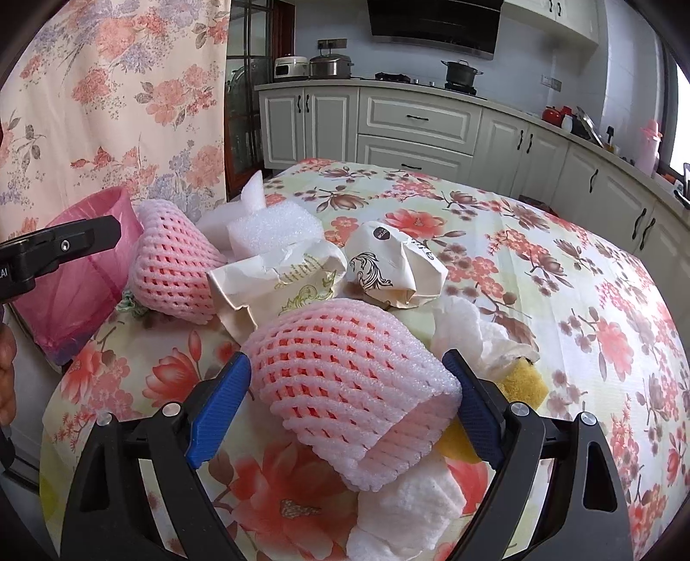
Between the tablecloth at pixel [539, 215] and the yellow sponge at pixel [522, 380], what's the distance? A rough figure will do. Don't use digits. four hundred twenty-four millimetres
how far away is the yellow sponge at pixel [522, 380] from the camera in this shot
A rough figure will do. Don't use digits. ninety-one millimetres
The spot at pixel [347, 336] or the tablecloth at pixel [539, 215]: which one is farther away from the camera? the tablecloth at pixel [539, 215]
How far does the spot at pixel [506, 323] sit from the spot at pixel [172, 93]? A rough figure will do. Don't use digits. seven hundred twenty-five millimetres
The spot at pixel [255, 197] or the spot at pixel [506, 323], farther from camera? the spot at pixel [255, 197]
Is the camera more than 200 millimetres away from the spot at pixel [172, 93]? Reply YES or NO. YES
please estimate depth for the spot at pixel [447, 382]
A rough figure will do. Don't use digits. eighty-nine millimetres
